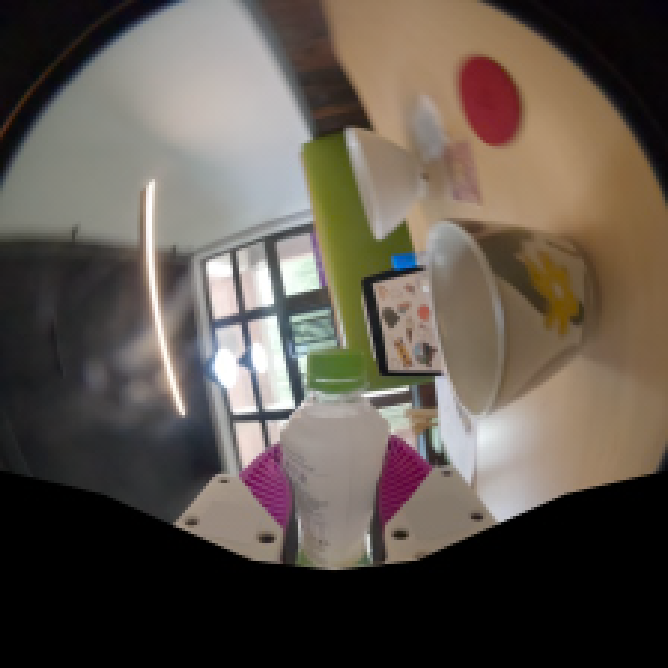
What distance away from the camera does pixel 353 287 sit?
1188mm

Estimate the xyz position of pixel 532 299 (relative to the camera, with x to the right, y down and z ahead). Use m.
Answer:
(0.086, -0.015, 0.089)

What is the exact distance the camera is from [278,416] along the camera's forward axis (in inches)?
148.11

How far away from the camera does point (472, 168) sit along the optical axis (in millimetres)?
202

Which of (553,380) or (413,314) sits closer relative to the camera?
(553,380)

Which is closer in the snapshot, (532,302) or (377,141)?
(532,302)

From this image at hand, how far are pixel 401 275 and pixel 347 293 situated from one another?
62.8 centimetres

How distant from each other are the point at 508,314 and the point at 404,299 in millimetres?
506

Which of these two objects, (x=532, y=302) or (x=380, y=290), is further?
(x=380, y=290)

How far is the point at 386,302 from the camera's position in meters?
0.614

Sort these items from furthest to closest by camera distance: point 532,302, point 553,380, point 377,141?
point 377,141
point 553,380
point 532,302

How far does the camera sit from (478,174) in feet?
0.642

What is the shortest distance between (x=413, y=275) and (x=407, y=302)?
2.49 inches

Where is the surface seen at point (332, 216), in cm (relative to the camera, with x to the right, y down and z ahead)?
(-1.0, -58.0, 120.5)

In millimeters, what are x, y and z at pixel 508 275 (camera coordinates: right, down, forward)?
(72, -24, 89)

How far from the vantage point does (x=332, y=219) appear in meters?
1.206

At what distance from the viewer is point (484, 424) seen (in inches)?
12.72

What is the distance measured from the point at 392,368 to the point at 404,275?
0.227m

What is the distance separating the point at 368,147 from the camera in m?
0.311

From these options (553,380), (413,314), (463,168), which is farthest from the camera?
(413,314)

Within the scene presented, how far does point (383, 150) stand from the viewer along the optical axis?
32.2 cm

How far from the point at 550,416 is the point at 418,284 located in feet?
1.422

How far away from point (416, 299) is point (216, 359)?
7.776 ft
